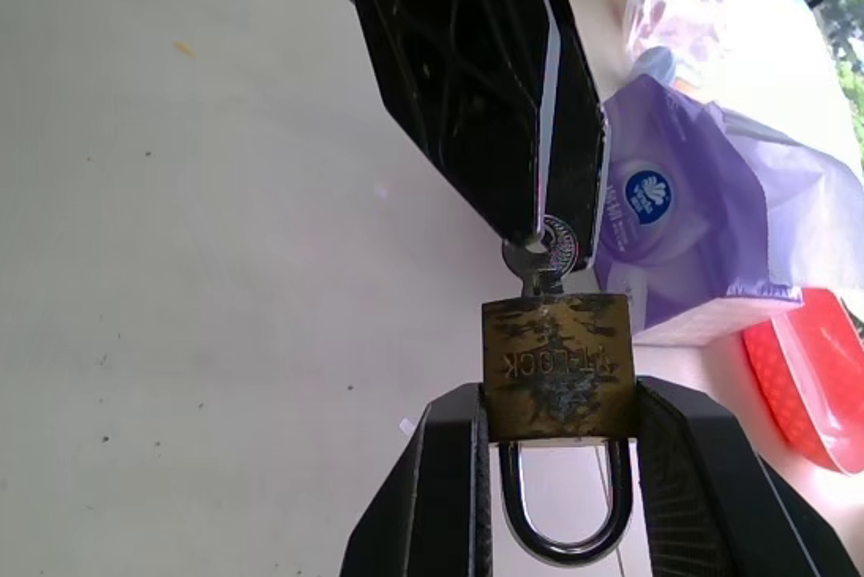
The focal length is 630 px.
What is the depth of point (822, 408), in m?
0.40
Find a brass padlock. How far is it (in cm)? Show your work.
Location: (559, 373)
Edge pixels: (553, 294), (571, 565)
Size in the image = sqrt((571 - 553)**2 + (565 - 294)**2) = 272 px
True size ~ 4.4 cm
Depth = focal length * true size / size in the image = 630 * 4.4 / 272 = 10.2 cm
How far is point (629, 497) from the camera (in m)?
0.10
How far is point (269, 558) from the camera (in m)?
0.18
